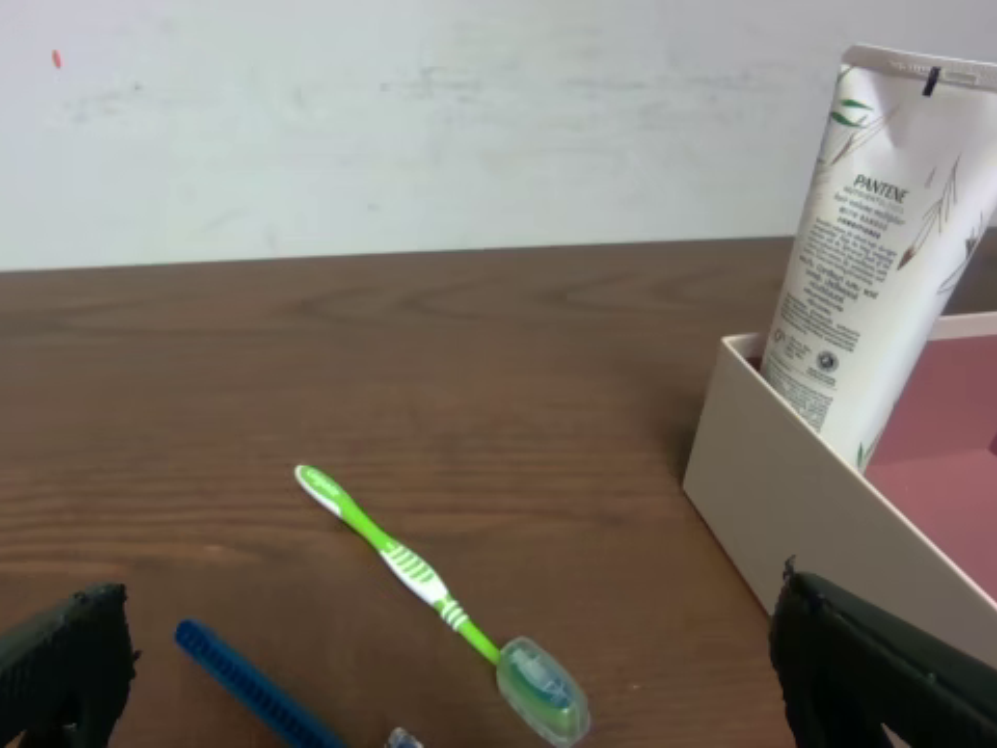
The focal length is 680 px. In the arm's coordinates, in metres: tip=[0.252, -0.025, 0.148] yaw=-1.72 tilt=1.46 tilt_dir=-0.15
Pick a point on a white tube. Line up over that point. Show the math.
White tube: pixel (935, 121)
Where the gripper would land: below the picture
Offset right in the picture: about 0.155 m
Offset up in the picture: about 0.156 m
Picture right, in the arm's axes = (cos(yaw), sin(yaw)) = (cos(-1.72), sin(-1.72)) = (-0.149, -0.989)
Picture up, in the arm's axes = (-sin(yaw), cos(yaw)) = (0.989, -0.149)
Move = offset right * picture right + offset up * picture up = 0.155 * (-0.149, -0.989) + 0.156 * (0.989, -0.149) = (0.131, -0.177) m
Goal = tip + move = (0.252, -0.025) + (0.131, -0.177) = (0.383, -0.202) m
Length of the move = sqrt(0.131^2 + (-0.177)^2) = 0.220 m
Lined up before the move (within 0.02 m)? 0.220 >= 0.02, so no
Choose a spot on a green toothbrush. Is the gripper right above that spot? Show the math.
Green toothbrush: pixel (539, 686)
Where the gripper would land: below the picture
Offset right in the picture: about 0.040 m
Offset up in the picture: about 0.079 m
Picture right, in the arm's axes = (cos(yaw), sin(yaw)) = (cos(-1.72), sin(-1.72)) = (-0.149, -0.989)
Picture up, in the arm's axes = (-sin(yaw), cos(yaw)) = (0.989, -0.149)
Move = offset right * picture right + offset up * picture up = 0.040 * (-0.149, -0.989) + 0.079 * (0.989, -0.149) = (0.072, -0.051) m
Goal = tip + move = (0.252, -0.025) + (0.072, -0.051) = (0.324, -0.076) m
Length of the move = sqrt(0.072^2 + (-0.051)^2) = 0.088 m
Lined up (within 0.02 m)? 0.088 >= 0.02, so no
